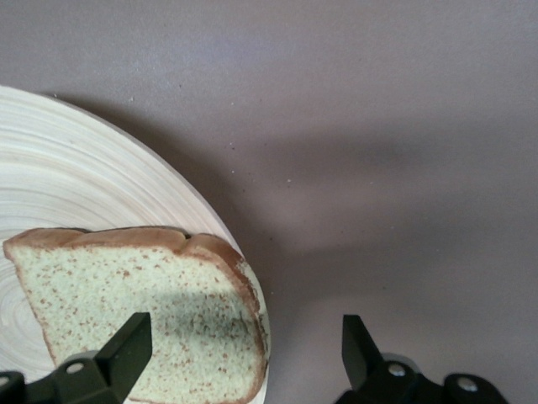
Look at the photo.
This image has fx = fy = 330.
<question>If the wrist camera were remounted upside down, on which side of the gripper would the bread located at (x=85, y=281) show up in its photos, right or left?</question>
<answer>Right.</answer>
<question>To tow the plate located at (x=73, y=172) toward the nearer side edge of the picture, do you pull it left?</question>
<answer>Yes.</answer>
